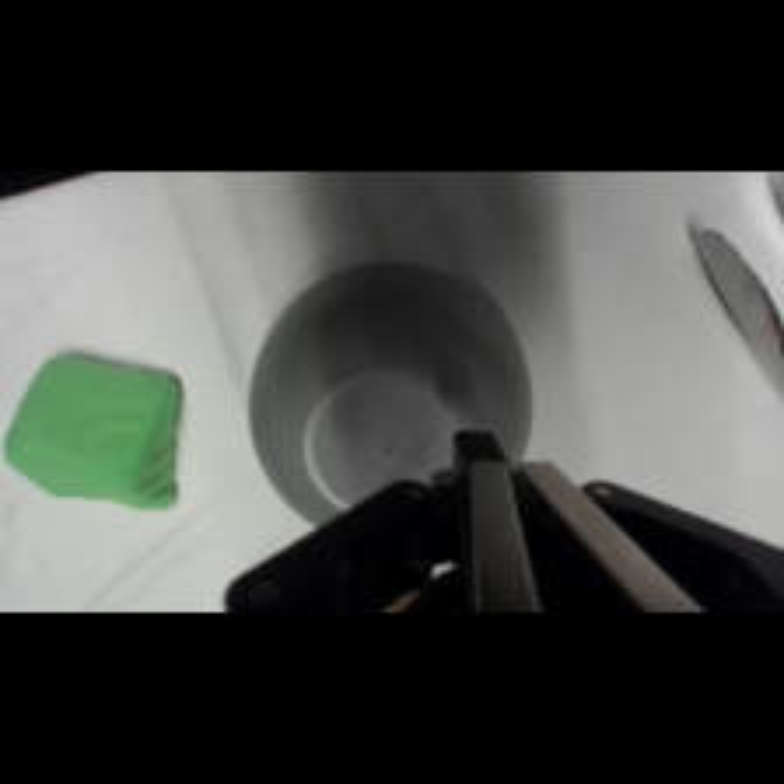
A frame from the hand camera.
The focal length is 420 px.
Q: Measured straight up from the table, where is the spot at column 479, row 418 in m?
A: It's 0.060m up.
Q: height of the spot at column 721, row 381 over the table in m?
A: Its height is 0.000m.
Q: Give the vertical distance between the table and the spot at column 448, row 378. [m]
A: It's 0.062m up.
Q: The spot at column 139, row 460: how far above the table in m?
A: It's 0.036m up.
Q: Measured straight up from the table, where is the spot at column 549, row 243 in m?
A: It's 0.000m up.
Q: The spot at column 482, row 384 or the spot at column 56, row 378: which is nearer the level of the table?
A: The spot at column 56, row 378 is lower.
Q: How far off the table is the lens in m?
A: The camera is at 0.257m.
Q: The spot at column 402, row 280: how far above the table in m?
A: It's 0.022m up.
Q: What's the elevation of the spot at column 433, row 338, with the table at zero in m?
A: Its height is 0.054m.
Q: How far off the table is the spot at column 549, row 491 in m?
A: Its height is 0.166m.
